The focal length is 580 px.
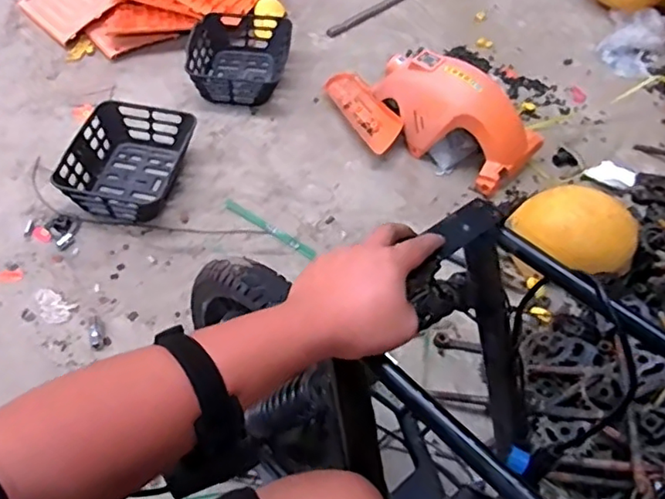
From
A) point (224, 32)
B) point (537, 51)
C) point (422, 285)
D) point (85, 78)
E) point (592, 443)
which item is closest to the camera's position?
point (422, 285)

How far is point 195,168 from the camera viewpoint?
1497 mm

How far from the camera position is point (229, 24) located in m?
1.843

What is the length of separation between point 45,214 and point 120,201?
0.184 metres

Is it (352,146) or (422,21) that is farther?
(422,21)

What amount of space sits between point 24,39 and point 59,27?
0.125m

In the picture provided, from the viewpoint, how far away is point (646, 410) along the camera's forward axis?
3.826 feet

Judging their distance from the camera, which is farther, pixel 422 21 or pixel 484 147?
pixel 422 21

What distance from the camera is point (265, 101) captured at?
169.5 centimetres

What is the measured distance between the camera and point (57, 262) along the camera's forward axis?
1.246 metres

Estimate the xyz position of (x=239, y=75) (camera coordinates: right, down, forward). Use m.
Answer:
(-0.300, -0.551, 1.792)

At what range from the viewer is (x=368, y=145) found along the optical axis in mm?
1642

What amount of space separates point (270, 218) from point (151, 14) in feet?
3.107

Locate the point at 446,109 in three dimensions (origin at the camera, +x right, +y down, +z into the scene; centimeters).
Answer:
(27.6, -35.4, 152.5)

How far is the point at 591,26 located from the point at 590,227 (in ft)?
3.936

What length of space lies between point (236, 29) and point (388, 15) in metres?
0.558

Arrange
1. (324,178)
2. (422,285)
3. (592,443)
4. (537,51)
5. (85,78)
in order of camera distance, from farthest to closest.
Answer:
(537,51)
(85,78)
(324,178)
(592,443)
(422,285)

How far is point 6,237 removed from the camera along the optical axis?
127.1 centimetres

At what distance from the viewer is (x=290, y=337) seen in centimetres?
40.4

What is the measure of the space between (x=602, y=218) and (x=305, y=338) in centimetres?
110.9

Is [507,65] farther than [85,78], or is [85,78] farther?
[507,65]

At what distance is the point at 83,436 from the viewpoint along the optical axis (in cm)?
30.6

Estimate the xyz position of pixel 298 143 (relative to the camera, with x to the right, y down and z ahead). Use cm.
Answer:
(-10.2, -29.6, 161.2)
